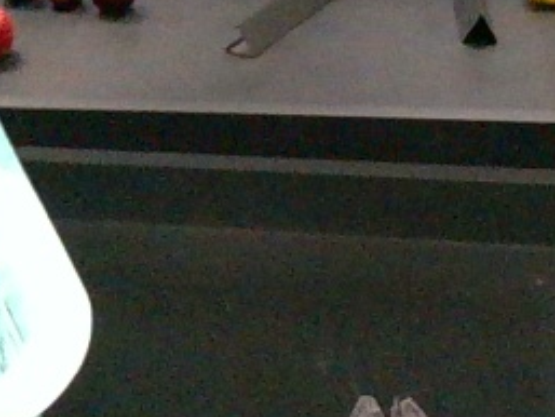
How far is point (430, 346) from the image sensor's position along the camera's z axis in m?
0.691

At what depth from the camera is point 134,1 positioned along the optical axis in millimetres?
1396

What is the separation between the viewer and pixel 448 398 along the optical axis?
25.24 inches

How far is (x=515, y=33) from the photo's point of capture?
1.209 metres

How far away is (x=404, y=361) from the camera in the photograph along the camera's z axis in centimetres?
67.8

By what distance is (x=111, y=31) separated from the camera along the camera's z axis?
1295 mm

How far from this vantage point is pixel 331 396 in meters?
0.649

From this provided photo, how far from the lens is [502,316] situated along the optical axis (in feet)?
2.354

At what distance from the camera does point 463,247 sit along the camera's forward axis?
799 millimetres
